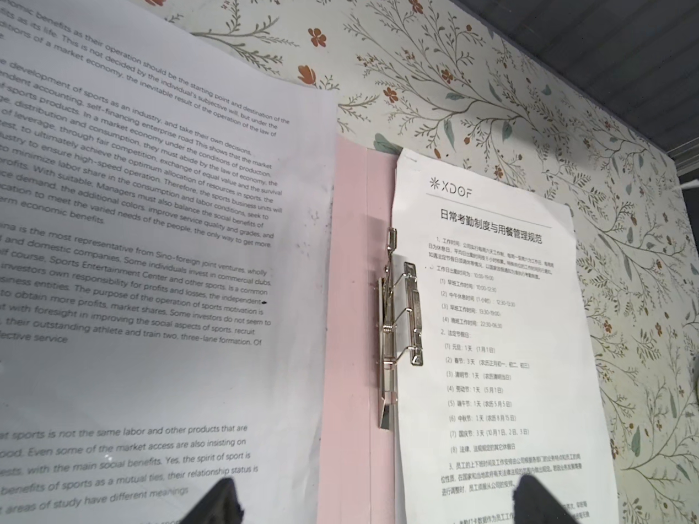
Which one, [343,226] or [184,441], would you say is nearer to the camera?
[184,441]

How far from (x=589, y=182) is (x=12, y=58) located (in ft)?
1.822

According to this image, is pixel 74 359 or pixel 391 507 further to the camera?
pixel 391 507

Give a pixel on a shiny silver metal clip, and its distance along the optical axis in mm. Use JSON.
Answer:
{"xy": [395, 327], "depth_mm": 250}

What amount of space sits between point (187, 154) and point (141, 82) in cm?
4.5

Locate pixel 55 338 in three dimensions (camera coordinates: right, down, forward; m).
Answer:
(-0.131, 0.033, 0.175)

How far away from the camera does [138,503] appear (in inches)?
6.66

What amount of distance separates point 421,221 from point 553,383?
0.616ft

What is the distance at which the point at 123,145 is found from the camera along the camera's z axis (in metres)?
0.214

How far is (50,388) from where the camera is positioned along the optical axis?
168 millimetres

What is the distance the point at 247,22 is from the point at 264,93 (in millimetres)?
55

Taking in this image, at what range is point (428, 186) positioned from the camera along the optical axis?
313 millimetres

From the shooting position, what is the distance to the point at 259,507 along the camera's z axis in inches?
7.42

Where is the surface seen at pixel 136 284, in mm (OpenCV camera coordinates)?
(-107, 11, 196)

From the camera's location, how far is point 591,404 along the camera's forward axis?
0.344m

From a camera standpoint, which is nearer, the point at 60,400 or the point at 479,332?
the point at 60,400

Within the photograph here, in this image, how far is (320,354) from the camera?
22.5 centimetres

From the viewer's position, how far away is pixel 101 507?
163mm
